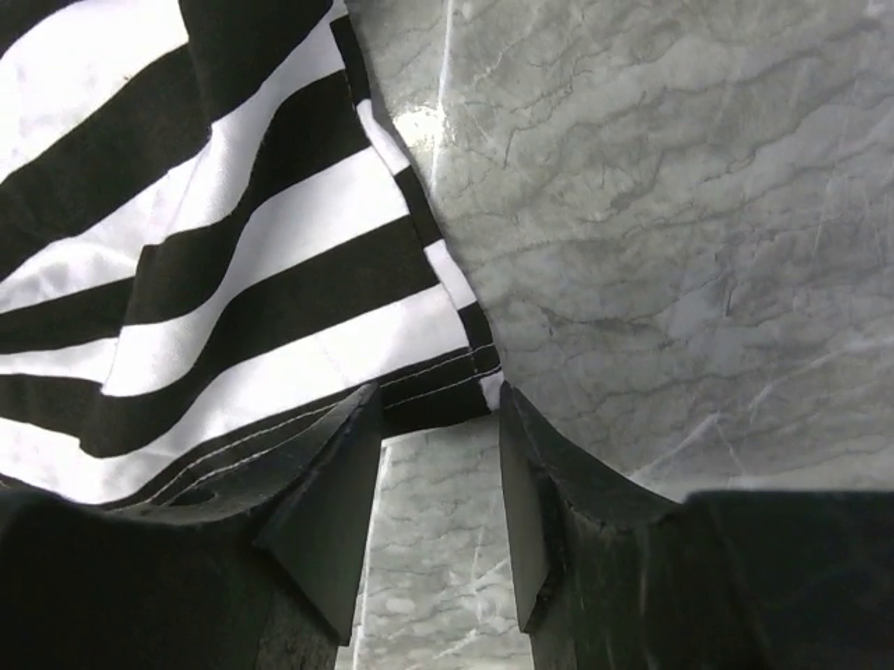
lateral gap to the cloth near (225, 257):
left: 0.053 m
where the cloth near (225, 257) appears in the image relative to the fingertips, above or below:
above
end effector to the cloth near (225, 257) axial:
0.021 m
